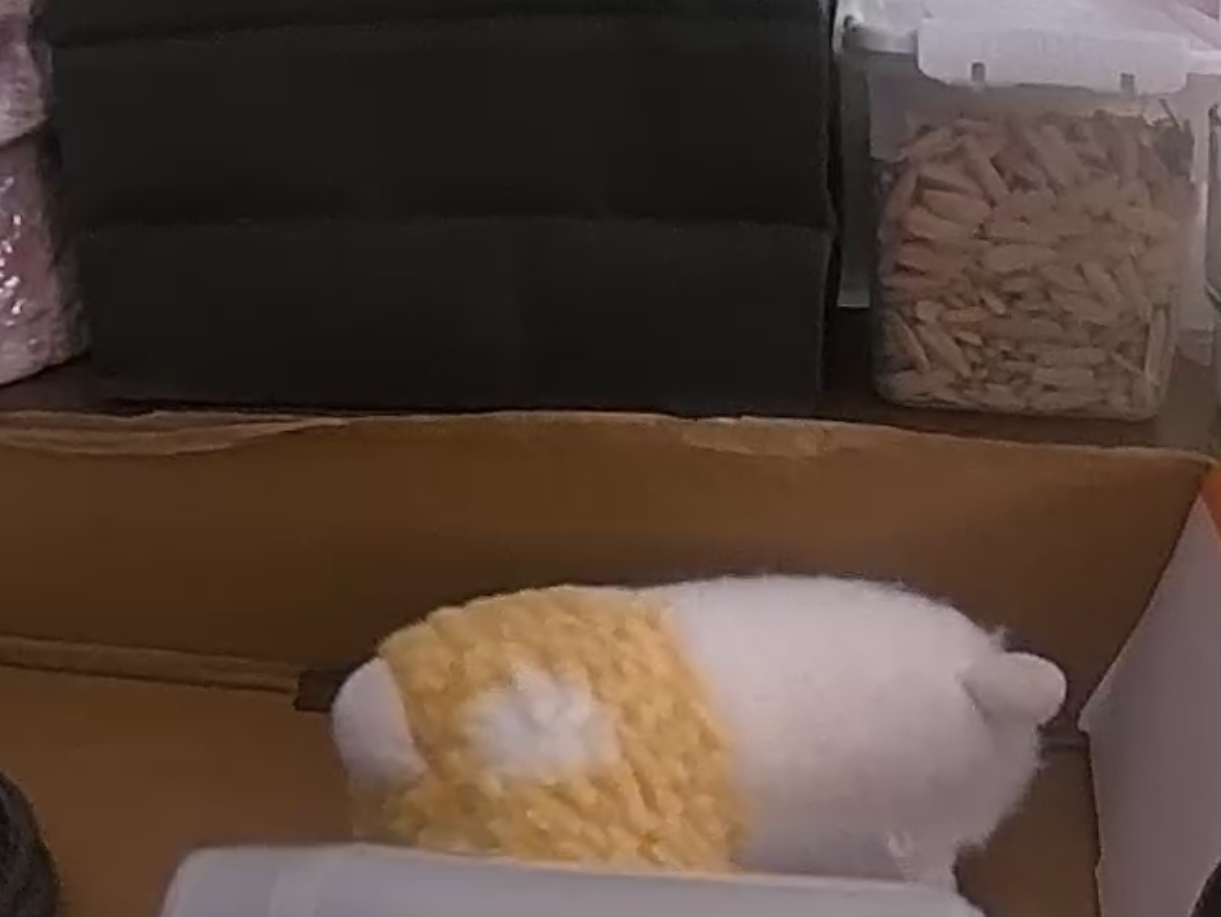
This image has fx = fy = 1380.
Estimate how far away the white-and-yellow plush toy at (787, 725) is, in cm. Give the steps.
Actual size ≈ 12.1 cm
Edge pixels: (337, 701), (1039, 739)
Apparent size = √((1039 - 337)² + (739 - 701)²) = 703 px
Depth = focal length · actual size / apparent size = 1380 · 12.1 / 703 = 23.8 cm
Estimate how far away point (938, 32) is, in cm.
34.9
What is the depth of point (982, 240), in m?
0.389
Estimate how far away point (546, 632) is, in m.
0.216
